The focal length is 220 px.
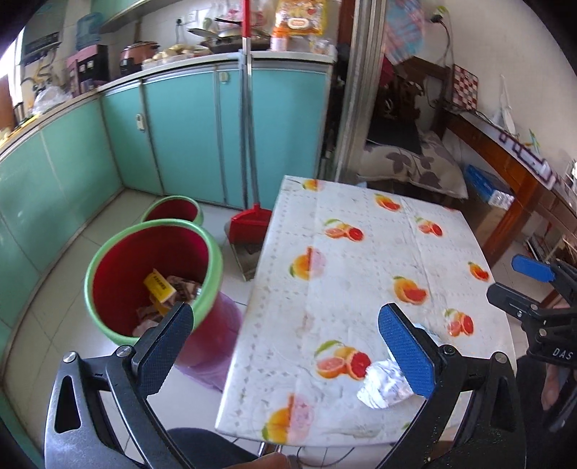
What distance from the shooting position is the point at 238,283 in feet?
2.793

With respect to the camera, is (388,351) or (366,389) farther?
(388,351)

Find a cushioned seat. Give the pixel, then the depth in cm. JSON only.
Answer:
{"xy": [415, 166], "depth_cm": 68.9}

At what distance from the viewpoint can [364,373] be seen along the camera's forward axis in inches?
9.45

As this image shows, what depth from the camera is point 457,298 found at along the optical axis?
1.049 ft

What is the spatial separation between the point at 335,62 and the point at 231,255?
0.866m

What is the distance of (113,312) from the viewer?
0.292 m

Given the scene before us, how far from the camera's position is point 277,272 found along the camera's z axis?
1.154ft

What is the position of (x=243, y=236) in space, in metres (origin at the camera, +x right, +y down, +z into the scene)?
(-0.166, -0.006, 0.904)

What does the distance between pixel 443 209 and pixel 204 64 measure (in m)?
0.974

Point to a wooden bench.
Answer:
[505,166]

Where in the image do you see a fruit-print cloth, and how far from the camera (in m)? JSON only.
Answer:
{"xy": [361, 260], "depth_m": 0.378}

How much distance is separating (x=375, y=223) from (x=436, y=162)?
0.519m

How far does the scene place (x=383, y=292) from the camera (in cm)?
33.2

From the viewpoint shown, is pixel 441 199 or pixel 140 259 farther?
pixel 441 199

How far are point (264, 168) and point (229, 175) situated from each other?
17.9 cm

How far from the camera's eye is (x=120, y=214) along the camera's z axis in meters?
1.085

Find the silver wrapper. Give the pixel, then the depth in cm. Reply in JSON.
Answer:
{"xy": [382, 384], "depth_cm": 18.5}

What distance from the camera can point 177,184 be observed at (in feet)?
3.592

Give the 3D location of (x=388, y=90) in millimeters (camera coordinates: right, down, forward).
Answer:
(553, -777, 886)

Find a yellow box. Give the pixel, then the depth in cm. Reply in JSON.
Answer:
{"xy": [159, 287], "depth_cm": 38.4}

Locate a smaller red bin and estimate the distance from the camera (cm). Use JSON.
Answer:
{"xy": [173, 211], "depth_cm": 82.4}

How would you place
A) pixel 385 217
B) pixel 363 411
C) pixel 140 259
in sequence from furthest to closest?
pixel 385 217 > pixel 140 259 > pixel 363 411
